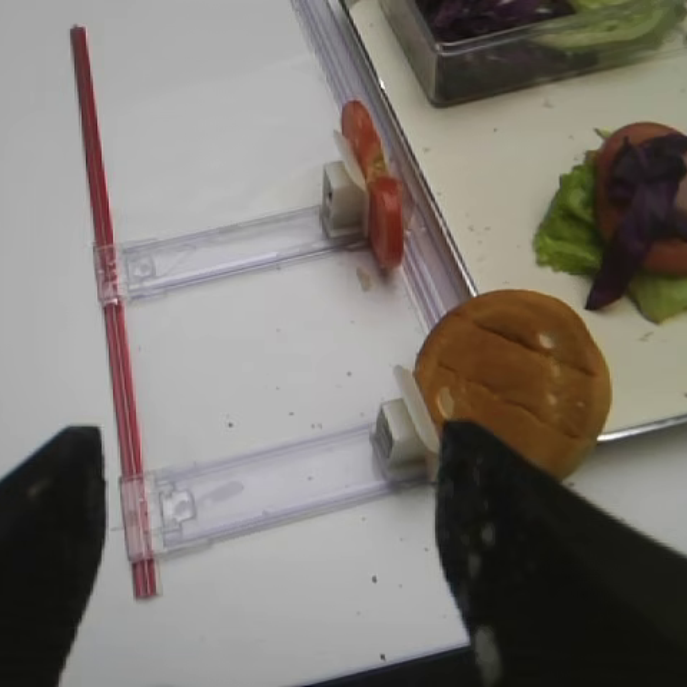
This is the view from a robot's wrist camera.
(1) How far do the fingertips need to slide left or right to match up with the bun seen at (513, 378)?
Options: 10 cm to the left | 10 cm to the right
Solution: 10 cm to the right
(2) Check the distance from my fingertips to the tray seen at (666, 415).
Options: 13 cm | 28 cm | 3 cm | 6 cm
Solution: 28 cm
(3) How far in the gripper's pointing direction does the bun seen at (513, 378) lie beyond the fingertips?
Options: 16 cm | 29 cm
Solution: 16 cm
